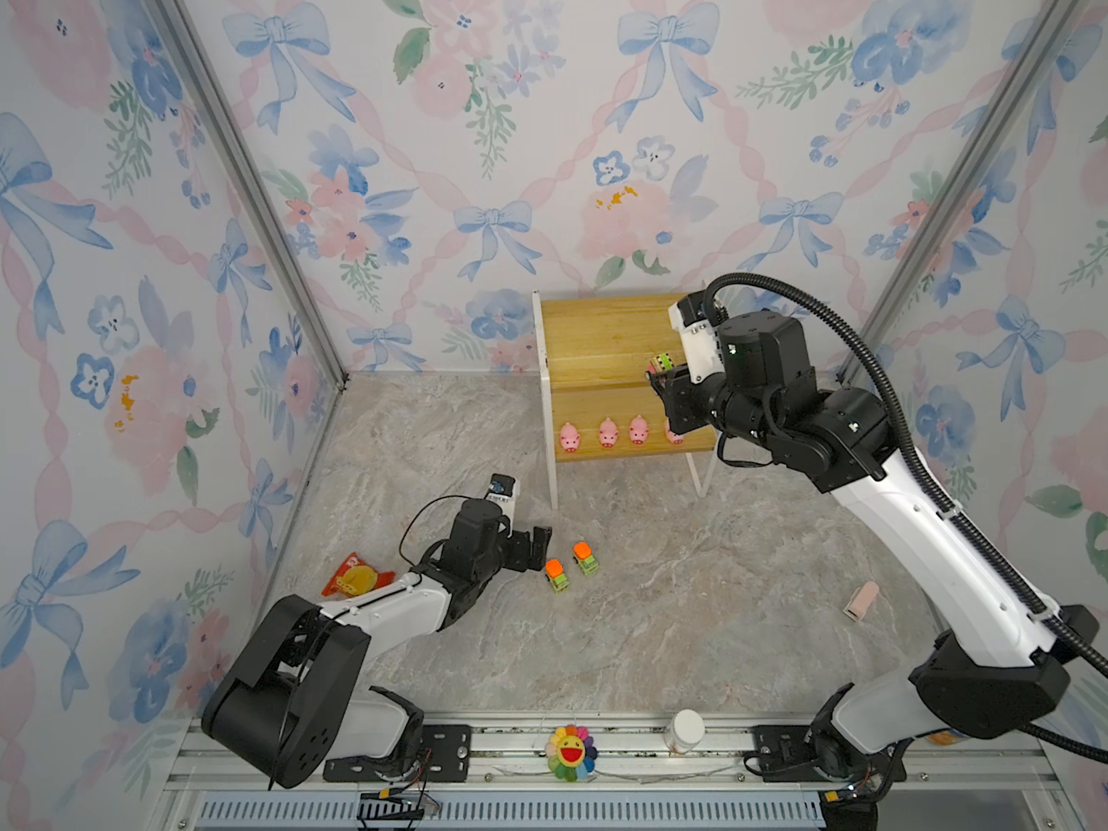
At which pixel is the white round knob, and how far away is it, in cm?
(686, 730), 70.8 cm
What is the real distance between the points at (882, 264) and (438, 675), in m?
1.097
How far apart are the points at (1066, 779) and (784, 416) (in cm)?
75.5
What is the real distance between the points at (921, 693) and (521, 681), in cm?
53.7
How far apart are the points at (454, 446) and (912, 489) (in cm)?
84.1
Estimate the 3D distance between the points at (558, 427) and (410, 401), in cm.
43.0
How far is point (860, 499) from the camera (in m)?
0.437
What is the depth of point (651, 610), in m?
0.891
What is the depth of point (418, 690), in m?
0.812
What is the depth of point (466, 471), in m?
1.062
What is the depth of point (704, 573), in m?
0.932
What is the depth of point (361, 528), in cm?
98.5
